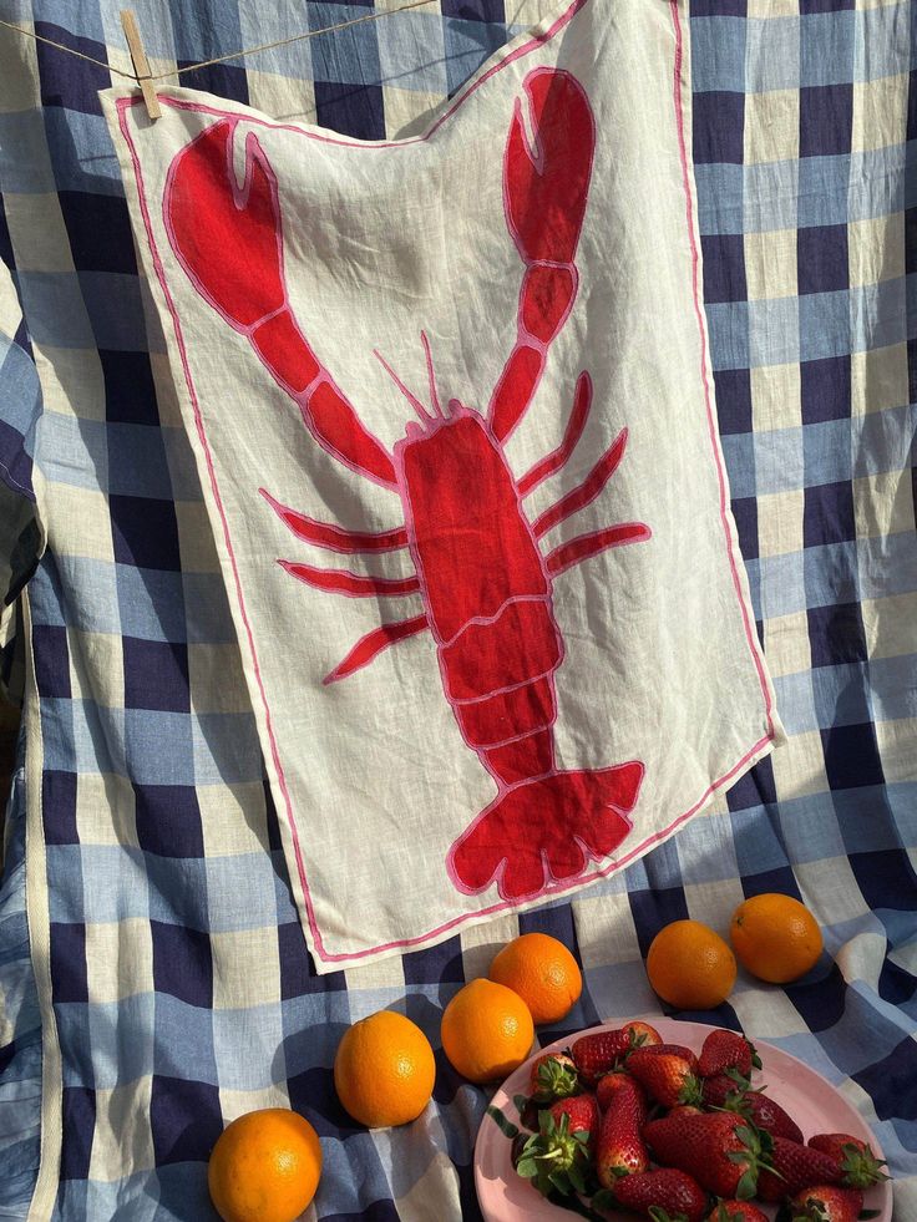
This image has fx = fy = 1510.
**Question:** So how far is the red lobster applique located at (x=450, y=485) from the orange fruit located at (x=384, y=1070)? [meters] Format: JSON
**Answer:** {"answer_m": 0.38}

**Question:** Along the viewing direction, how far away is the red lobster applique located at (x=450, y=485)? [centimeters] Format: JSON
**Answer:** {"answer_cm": 101}

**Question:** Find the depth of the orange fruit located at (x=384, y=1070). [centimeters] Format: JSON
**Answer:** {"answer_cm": 93}

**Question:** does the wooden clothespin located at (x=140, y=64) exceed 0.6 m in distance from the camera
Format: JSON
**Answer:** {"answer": true}

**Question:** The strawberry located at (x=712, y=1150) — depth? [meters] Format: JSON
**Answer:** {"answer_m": 0.81}

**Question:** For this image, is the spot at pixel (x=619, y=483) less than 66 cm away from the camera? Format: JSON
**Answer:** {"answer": false}

